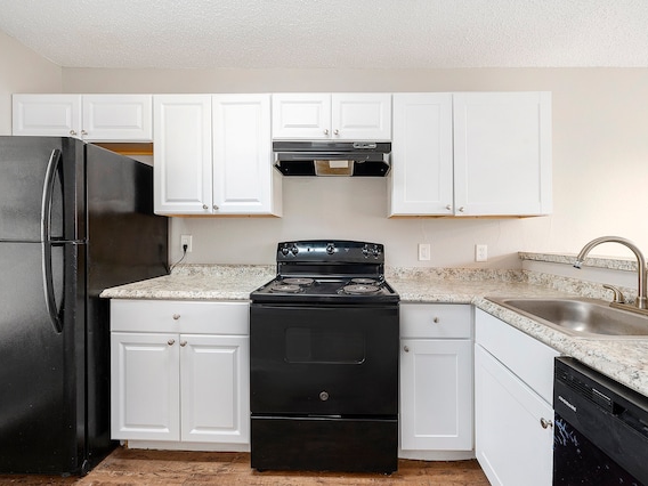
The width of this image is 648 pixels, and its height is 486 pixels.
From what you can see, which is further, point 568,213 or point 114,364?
point 568,213

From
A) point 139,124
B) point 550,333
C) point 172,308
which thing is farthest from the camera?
point 139,124

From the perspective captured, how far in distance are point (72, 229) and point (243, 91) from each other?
1.44m

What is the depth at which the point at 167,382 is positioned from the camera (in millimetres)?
1806

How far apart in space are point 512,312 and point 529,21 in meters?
1.64

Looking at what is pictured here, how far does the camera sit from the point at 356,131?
202cm

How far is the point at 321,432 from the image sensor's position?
5.40ft

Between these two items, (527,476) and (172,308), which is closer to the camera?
(527,476)

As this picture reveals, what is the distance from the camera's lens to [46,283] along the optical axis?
157 cm

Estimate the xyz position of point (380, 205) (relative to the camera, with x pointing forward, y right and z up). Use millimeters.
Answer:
(2362, 405, 264)

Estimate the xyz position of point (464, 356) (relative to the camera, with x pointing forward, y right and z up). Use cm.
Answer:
(170, 73, -59)

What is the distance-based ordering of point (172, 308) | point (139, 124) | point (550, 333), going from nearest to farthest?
1. point (550, 333)
2. point (172, 308)
3. point (139, 124)

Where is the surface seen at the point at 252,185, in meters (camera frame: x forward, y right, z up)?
(2.07, -0.44, 0.35)

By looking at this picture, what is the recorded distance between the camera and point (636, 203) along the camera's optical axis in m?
2.27

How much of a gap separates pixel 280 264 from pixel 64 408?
1293mm

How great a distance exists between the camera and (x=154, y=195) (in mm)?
2113

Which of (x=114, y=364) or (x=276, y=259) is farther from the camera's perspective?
(x=276, y=259)

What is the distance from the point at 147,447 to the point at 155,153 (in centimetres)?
171

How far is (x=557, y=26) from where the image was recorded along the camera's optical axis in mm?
1862

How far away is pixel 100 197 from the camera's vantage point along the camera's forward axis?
1.79 metres

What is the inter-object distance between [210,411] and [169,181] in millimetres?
1356

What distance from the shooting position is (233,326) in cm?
177

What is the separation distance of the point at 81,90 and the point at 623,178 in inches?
155
